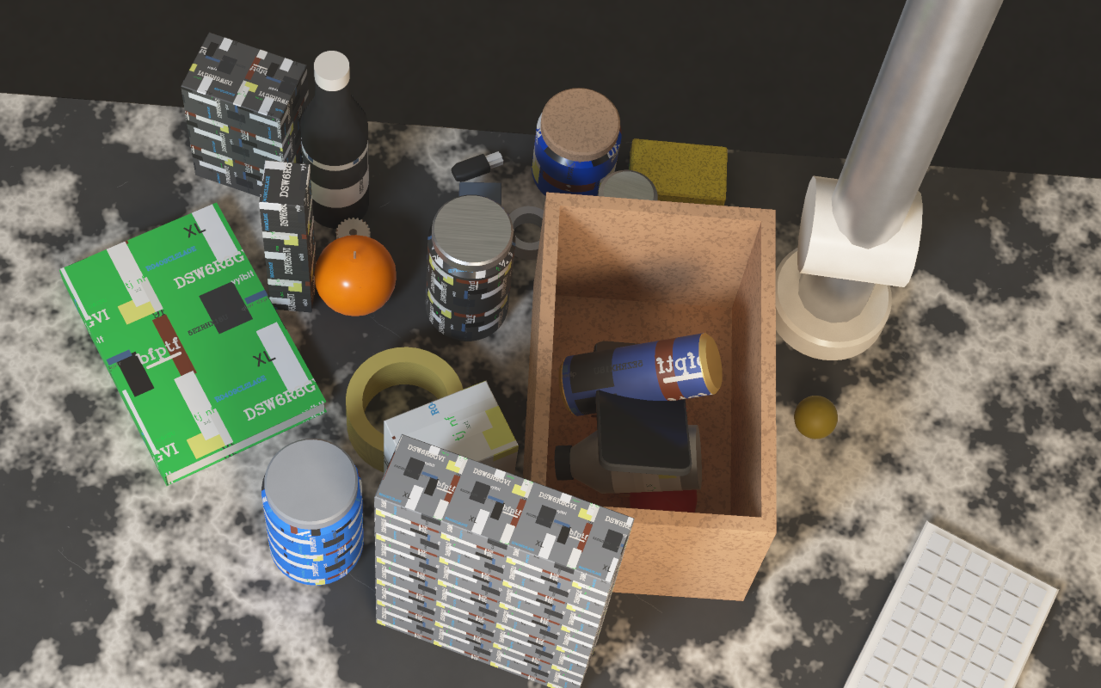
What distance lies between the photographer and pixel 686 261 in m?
1.831

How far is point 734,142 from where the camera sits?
9.349 feet

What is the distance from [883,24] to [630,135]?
429 millimetres

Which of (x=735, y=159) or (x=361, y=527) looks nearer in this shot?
(x=361, y=527)

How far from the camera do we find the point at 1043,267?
1.956m

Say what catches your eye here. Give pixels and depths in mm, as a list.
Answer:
- jar (313, 511): 1637 mm

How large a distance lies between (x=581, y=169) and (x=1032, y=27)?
4.340 ft

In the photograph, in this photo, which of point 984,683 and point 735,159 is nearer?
point 984,683

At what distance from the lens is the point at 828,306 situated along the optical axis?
6.066 feet

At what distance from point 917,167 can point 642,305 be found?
0.356 meters

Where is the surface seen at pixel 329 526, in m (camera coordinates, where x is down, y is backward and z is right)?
(0.149, -1.650, -0.180)

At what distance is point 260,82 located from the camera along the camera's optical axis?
5.909 ft

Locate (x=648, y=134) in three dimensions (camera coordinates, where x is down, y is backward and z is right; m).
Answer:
(-0.294, -2.845, 0.137)

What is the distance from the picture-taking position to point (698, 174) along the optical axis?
1940 millimetres

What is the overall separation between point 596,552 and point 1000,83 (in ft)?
5.437

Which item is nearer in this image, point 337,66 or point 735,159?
point 337,66

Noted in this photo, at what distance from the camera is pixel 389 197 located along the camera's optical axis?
6.357ft

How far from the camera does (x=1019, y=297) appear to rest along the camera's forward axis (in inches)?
76.38
